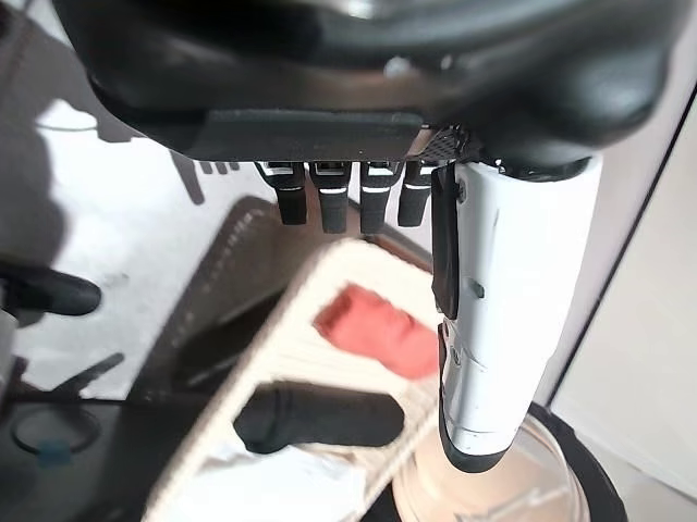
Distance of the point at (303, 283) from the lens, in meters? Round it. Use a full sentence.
From where the picture was taken, the point at (303, 283) is about 0.29 meters away.
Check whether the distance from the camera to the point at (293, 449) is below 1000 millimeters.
Yes
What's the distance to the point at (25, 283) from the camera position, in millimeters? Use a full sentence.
The camera sees the point at (25, 283) at a depth of 427 millimeters.
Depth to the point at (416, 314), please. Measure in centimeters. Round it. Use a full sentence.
The point at (416, 314) sits 39 centimeters from the camera.
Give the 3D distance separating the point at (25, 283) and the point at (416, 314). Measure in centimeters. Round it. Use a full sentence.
Going straight from the point at (25, 283) to the point at (416, 314) covers 47 centimeters.
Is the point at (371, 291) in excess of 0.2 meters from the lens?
Yes
